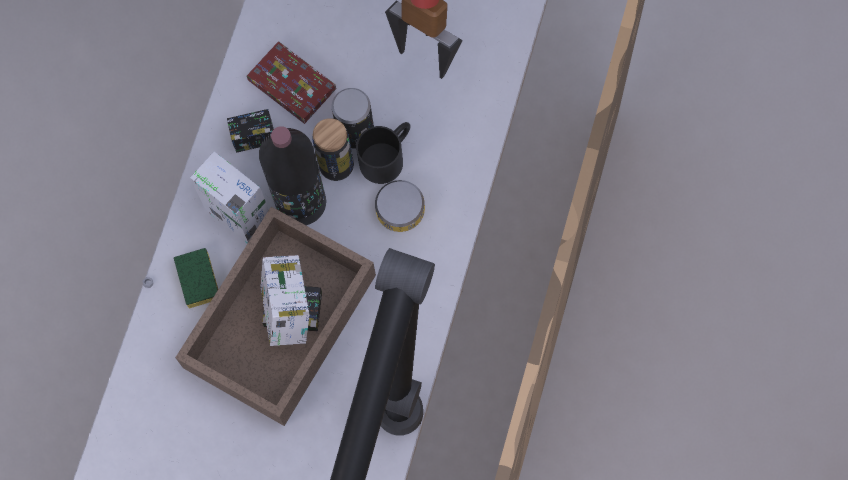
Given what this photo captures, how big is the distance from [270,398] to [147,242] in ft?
3.31

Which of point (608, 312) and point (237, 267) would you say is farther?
point (608, 312)

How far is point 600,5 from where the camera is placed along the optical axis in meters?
3.68

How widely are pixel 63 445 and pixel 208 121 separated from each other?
0.97 m

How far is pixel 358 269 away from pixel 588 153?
0.44 metres

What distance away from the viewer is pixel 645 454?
131.89 inches

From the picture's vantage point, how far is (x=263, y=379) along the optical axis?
2.63 metres

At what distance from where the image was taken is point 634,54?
11.933 ft

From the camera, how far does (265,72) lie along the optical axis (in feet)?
9.14

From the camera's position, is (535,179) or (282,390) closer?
(282,390)

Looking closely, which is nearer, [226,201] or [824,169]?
[226,201]

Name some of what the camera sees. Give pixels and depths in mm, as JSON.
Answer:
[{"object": "can", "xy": [353, 112], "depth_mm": 2650}, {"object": "sponge", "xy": [196, 277], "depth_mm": 2666}]

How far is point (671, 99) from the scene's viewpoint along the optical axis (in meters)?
3.60

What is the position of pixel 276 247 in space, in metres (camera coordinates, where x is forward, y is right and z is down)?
(2.705, -0.253, 0.013)

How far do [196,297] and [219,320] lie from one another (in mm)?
55

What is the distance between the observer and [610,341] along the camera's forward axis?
11.248 feet

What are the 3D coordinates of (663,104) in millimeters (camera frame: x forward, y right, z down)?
(3597, 547, -309)

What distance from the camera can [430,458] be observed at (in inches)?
132.27
